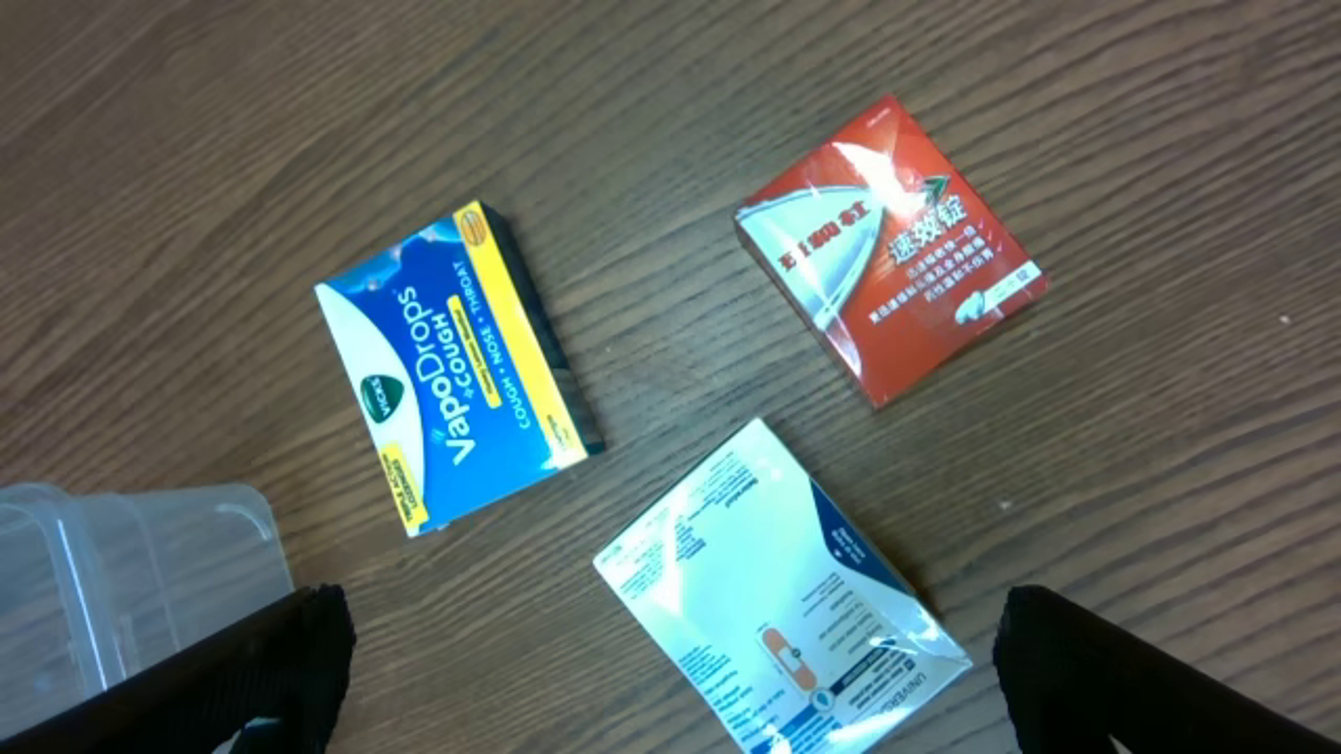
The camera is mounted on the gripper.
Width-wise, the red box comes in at 7.1 cm.
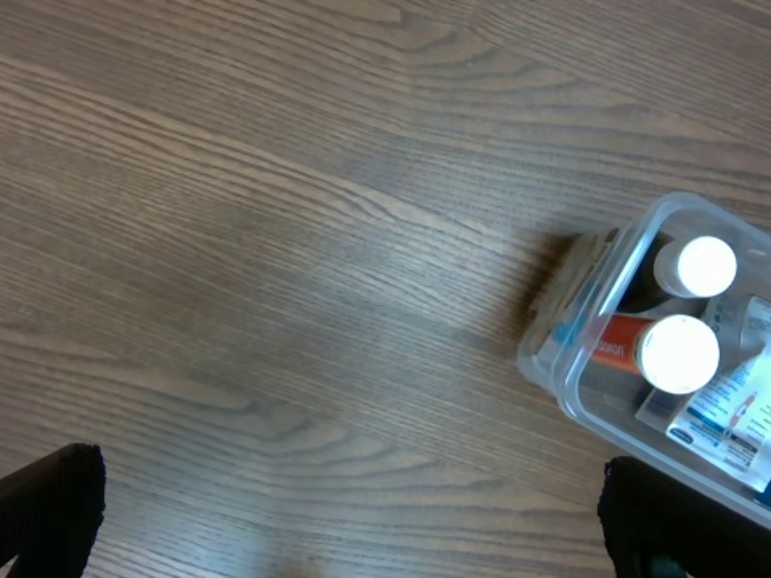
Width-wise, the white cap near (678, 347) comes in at 3.4 cm.
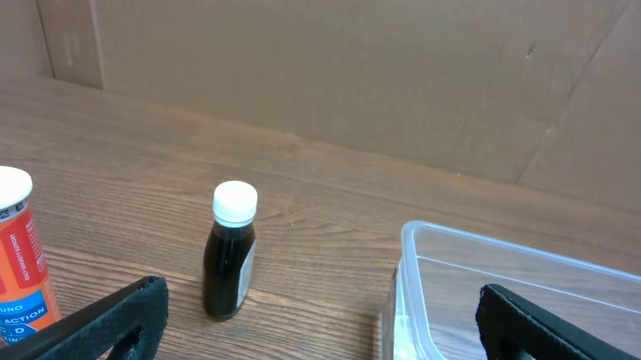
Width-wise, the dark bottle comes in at 3.4 cm.
